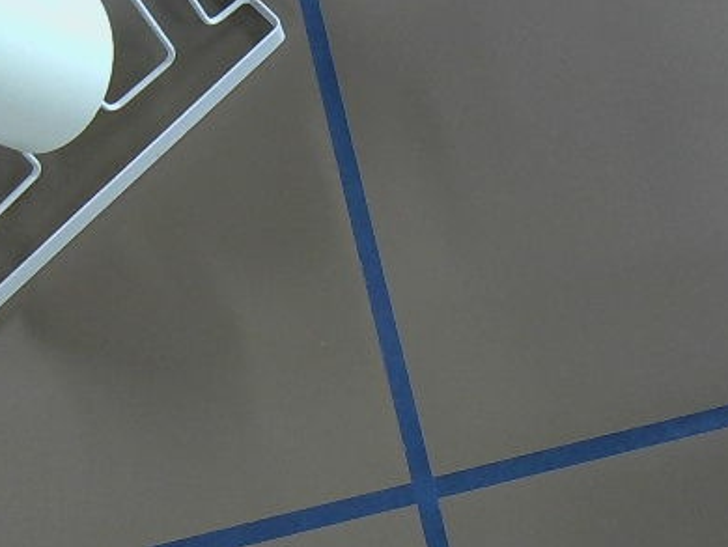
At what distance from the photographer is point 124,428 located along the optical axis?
16.34 inches

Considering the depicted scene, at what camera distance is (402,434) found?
403 mm

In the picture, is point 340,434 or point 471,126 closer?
point 340,434

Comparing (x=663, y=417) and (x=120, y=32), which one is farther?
(x=120, y=32)

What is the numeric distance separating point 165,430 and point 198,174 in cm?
12.6

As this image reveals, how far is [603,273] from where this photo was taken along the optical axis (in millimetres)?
412

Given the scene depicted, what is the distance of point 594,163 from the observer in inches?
16.72

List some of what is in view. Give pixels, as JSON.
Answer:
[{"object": "wire cup rack", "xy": [126, 182]}]

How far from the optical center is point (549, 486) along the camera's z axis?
1.285 feet

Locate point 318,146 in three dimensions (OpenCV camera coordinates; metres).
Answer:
(-0.022, -0.063, 0.439)

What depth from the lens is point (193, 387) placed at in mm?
417

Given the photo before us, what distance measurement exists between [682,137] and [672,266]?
0.066 metres

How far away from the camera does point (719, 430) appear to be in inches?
15.38

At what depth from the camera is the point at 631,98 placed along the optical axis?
431 mm

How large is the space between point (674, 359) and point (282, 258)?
194 millimetres

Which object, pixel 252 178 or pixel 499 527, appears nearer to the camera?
pixel 499 527

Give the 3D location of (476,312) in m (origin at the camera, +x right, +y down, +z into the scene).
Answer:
(0.054, 0.019, 0.413)

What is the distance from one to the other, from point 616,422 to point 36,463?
0.894ft
